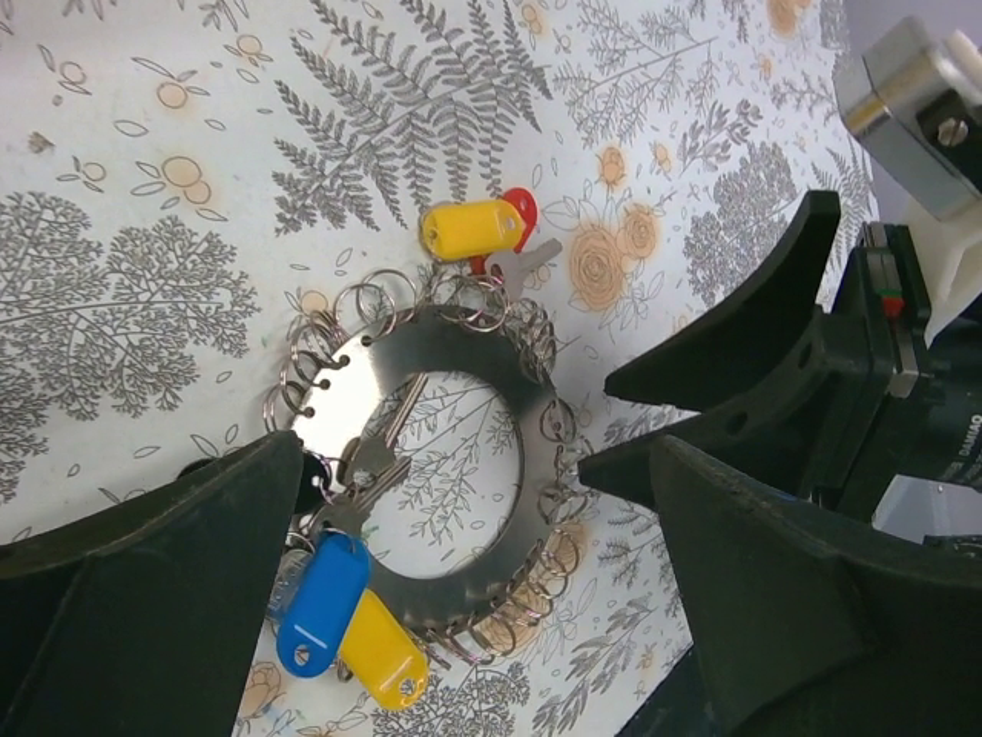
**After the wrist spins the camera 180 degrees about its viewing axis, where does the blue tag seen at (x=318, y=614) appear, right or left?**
right

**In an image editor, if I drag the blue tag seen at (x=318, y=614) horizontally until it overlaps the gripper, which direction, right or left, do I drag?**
right

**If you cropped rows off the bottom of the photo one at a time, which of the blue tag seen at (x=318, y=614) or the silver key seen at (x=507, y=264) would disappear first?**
the blue tag

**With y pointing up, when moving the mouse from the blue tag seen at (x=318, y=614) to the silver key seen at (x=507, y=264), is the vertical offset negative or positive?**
positive

